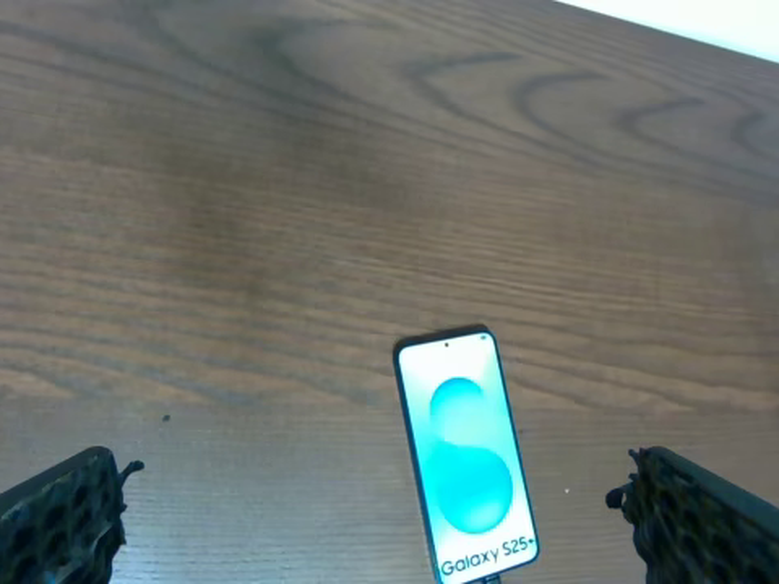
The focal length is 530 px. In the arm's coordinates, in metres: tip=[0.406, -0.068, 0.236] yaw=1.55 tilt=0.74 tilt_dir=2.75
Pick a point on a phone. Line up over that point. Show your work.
Phone: pixel (473, 492)
Going straight down, the gripper lands at: (244, 432)
Error right in the picture ≈ 0.148 m
Error up in the picture ≈ -0.039 m
Picture right, in the arm's axes = (cos(yaw), sin(yaw)) = (cos(1.55), sin(1.55)) = (0.021, 1.000)
Picture up, in the arm's axes = (-sin(yaw), cos(yaw)) = (-1.000, 0.021)
Move = error right * picture right + error up * picture up = 0.148 * (0.021, 1.000) + (-0.039) * (-1.000, 0.021) = (0.042, 0.147) m
Goal = tip + move = (0.406, -0.068) + (0.042, 0.147) = (0.448, 0.079) m
Length of the move = sqrt(0.042^2 + 0.147^2) = 0.153 m
Lined up before moving (within 0.02 m)? 0.153 >= 0.02, so no
